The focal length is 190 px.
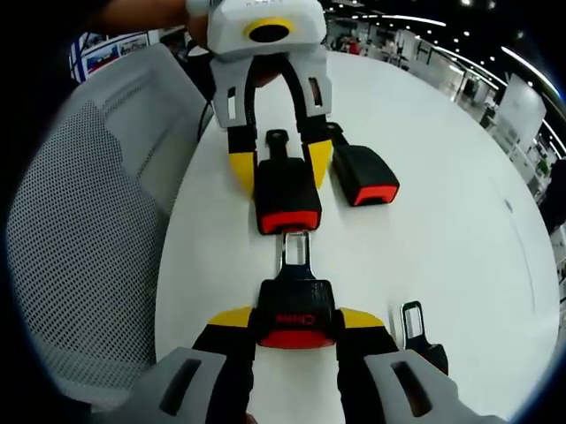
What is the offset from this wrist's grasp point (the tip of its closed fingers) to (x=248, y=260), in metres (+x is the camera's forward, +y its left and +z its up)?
(0.026, 0.037, 0.028)

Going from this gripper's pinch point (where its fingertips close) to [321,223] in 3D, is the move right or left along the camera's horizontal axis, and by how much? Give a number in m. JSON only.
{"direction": "right", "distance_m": 0.026}

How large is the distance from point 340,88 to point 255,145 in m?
0.392

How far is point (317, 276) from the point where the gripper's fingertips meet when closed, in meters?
0.031

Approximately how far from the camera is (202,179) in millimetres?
201

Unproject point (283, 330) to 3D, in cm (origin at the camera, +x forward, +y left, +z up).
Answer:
(9.8, 0.3, -6.7)

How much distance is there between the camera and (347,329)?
7.8cm

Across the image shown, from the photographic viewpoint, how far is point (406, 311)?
0.117 metres

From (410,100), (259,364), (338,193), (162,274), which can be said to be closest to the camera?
(259,364)

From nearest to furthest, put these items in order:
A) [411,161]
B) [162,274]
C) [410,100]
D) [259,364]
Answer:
[259,364] < [162,274] < [411,161] < [410,100]

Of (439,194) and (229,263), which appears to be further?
(439,194)

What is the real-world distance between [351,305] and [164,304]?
0.520 ft

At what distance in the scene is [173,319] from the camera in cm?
12.0

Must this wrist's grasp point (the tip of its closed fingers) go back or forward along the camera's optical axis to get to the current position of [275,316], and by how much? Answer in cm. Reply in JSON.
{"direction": "back", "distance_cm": 2.2}

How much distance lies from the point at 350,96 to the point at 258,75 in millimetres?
318

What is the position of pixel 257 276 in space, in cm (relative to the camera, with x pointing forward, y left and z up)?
(14.4, 2.5, -4.6)

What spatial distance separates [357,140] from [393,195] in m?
0.123

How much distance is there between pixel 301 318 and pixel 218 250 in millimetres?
93

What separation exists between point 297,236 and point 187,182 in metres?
0.147

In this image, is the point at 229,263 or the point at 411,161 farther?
the point at 411,161

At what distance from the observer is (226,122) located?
0.135m

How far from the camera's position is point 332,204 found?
0.182m

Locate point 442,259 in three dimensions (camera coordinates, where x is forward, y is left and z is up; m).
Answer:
(0.148, -0.165, -0.043)

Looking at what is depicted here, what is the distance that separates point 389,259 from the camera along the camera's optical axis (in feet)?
0.497

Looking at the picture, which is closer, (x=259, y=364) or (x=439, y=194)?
(x=259, y=364)

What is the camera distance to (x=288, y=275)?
0.449ft

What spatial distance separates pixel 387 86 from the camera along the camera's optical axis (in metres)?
0.474
